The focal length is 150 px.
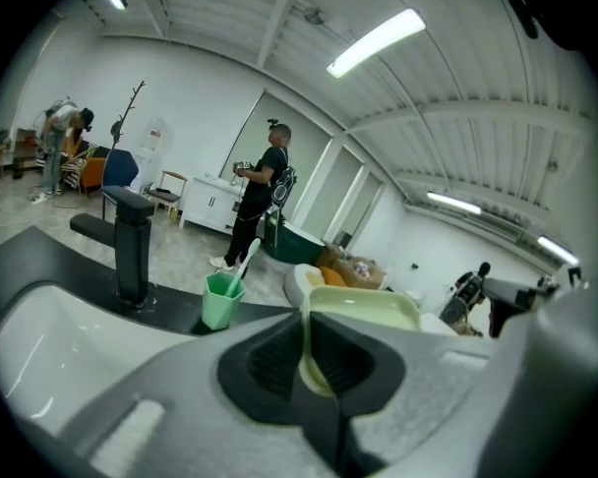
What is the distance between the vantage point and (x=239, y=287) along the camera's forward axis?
24.6cm

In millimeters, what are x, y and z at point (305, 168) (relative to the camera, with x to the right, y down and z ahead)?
(122, -1361, 2710)

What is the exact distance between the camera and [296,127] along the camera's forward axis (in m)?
2.334

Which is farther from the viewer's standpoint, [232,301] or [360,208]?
[360,208]

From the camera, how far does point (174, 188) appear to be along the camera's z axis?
163.8 centimetres

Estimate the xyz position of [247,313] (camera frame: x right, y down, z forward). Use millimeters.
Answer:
(-113, 163, 296)

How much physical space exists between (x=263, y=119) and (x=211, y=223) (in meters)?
1.932

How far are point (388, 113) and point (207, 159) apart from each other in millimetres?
2843

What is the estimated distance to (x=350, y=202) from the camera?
3.200 m

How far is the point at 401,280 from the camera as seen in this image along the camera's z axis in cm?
362.3

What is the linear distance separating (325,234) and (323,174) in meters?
1.355

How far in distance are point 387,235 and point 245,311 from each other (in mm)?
4643

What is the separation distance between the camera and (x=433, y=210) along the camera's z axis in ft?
10.449

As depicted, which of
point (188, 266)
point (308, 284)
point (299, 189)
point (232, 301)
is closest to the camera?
point (232, 301)

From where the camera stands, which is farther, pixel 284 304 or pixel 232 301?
pixel 284 304

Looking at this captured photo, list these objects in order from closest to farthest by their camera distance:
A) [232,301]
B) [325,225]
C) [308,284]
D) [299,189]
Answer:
[232,301] → [308,284] → [299,189] → [325,225]

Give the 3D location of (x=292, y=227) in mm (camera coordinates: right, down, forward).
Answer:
(-112, -202, 2620)

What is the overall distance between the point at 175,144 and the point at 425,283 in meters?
5.988

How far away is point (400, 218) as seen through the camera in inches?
158.70

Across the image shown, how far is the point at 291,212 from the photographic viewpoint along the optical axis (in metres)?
2.971

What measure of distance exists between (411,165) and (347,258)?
2.444 m

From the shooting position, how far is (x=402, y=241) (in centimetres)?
388.7
